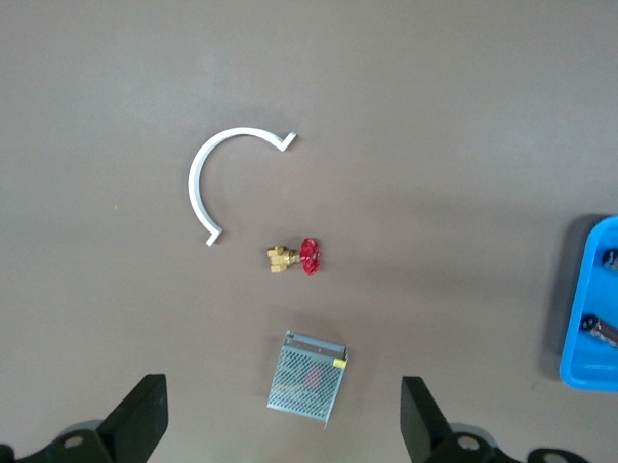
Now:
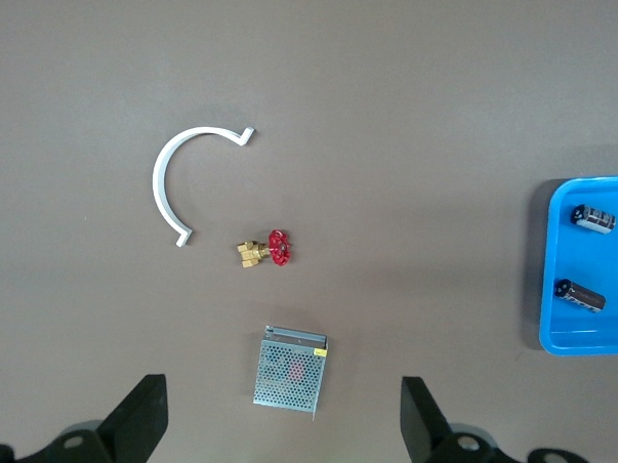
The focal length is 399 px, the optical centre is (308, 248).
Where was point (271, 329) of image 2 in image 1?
[291, 335]
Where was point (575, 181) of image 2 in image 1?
[616, 219]
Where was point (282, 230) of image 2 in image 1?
[314, 239]
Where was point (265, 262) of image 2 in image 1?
[294, 269]
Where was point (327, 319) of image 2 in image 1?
[349, 330]
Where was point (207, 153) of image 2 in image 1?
[246, 154]
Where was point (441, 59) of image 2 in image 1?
[494, 82]
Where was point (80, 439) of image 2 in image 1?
on the gripper
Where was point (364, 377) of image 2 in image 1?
[379, 391]
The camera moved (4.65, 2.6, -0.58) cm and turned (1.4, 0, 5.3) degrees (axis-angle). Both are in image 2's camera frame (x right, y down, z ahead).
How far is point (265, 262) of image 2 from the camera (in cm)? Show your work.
Same point in image 1: (294, 269)
Lens distortion: small
With the camera's turn undone = (294, 269) rotated by (-1.4, 0, -5.3) degrees = (296, 280)
Parallax in x = 296 - 265 = 31 px
Pixels from centre = 296 - 308 = -12 px
Depth = (focal length × move right - pixels from centre × move ahead) / parallax = (399 × 4.65 - (-12) × (-0.58)) / 31 = (1855.35 - 6.96) / 31 = 1848.39 / 31 = 59.6 cm
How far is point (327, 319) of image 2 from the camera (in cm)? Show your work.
Same point in image 1: (349, 330)
Lens distortion: small
With the camera's turn undone = (349, 330) rotated by (-1.4, 0, -5.3) degrees = (357, 336)
Parallax in x = 357 - 327 = 30 px
Pixels from centre = 357 - 308 = 49 px
Depth = (focal length × move right - pixels from centre × move ahead) / parallax = (399 × 4.65 - 49 × (-0.58)) / 30 = (1855.35 - (-28.42)) / 30 = 1883.77 / 30 = 62.8 cm
